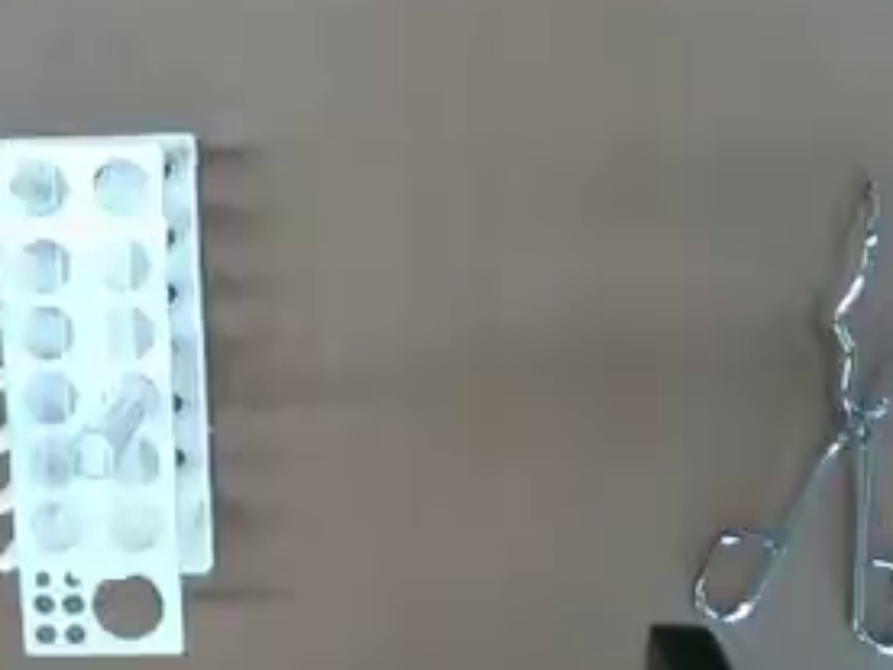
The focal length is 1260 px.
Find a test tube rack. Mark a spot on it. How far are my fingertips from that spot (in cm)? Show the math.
Where the fingertips would meet: at (285, 642), depth ≈ 15.6 cm
Test tube rack: at (98, 393), depth ≈ 53.0 cm
Ahead = object depth − fingertip depth = 53.0 − 15.6 = 37.4 cm
Right of the fingertips ≈ -9.8 cm
Down from the fingertips ≈ 1.6 cm
Total distance = √(ahead² + right² + down²) = √(37.4² + (-9.8)² + 1.6²) = 38.7 cm
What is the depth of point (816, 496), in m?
0.62
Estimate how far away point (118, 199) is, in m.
0.52
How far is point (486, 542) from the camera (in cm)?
63.1
